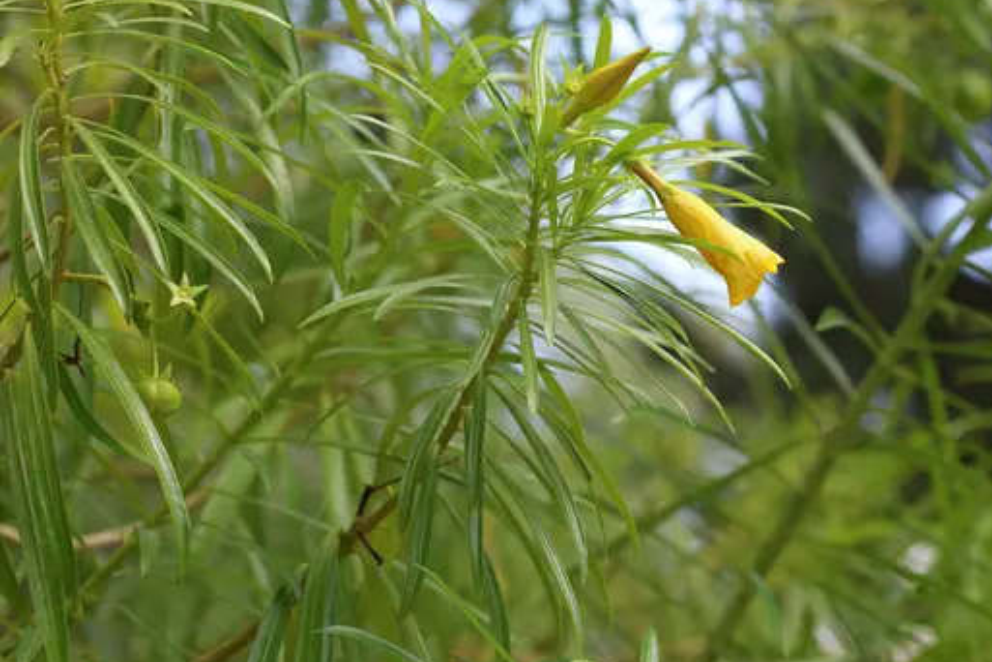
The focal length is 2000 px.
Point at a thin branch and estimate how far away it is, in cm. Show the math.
Pixel: (470, 386)
Endpoints: (347, 548), (540, 211)
Size in pixels = √((540 − 347)² + (548 − 211)²) = 388 px
Real size ≈ 15.8 cm
Distance = focal length × real size / size in pixels = 2000 × 15.8 / 388 = 81.4 cm
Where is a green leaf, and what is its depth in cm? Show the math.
Pixel: (140, 428)
Endpoints: (60, 306), (184, 568)
Size in pixels = √((184 − 60)² + (568 − 306)²) = 290 px
Real size ≈ 10.3 cm
Distance = focal length × real size / size in pixels = 2000 × 10.3 / 290 = 71.0 cm
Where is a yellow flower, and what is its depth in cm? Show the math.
Pixel: (716, 233)
Endpoints: (635, 161), (760, 281)
Size in pixels = √((760 − 635)² + (281 − 161)²) = 173 px
Real size ≈ 6.6 cm
Distance = focal length × real size / size in pixels = 2000 × 6.6 / 173 = 76.3 cm
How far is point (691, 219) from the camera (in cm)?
76.2
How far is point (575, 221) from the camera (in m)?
0.78
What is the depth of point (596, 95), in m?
0.76
